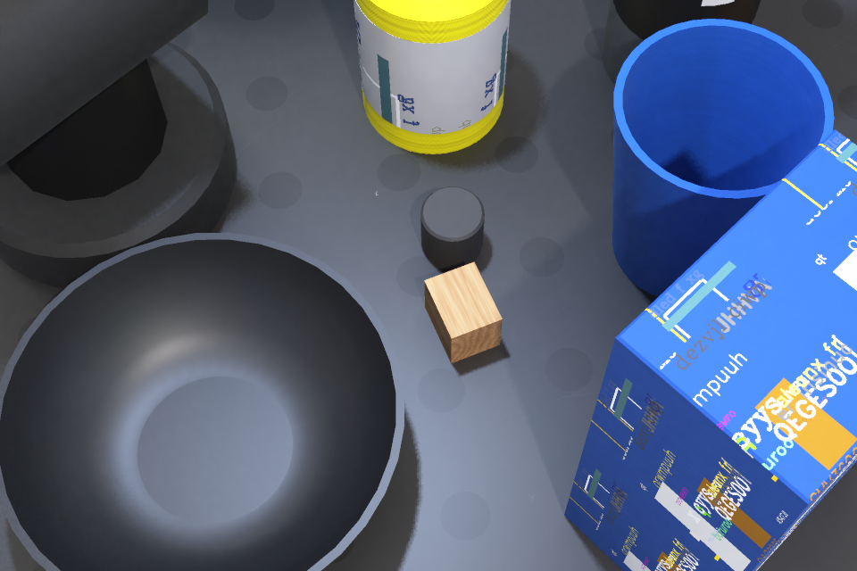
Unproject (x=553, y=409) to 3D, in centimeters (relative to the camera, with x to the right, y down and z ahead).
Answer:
(4.8, 4.8, 48.0)

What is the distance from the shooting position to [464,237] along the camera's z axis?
19.19 inches

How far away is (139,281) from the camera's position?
1.555 ft

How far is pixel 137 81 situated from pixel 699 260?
226 mm

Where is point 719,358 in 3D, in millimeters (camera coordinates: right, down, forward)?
(74, 19, 320)

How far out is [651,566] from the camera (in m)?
0.423

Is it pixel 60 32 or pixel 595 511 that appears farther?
pixel 595 511

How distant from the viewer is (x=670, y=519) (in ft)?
1.248

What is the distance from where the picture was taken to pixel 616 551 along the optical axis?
1.450ft

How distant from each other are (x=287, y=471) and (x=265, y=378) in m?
0.039

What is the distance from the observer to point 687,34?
1.460 ft

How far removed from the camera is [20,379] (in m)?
0.448

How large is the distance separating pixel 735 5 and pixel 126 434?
0.285 meters

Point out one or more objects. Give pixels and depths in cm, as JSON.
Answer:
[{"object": "bowl", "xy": [199, 412], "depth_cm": 47.7}, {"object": "block", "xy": [462, 312], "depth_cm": 47.4}]

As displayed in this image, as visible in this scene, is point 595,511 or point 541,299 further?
point 541,299

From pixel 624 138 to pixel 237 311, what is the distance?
0.538 ft

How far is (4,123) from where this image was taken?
39.7 cm

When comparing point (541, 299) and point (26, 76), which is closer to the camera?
point (26, 76)
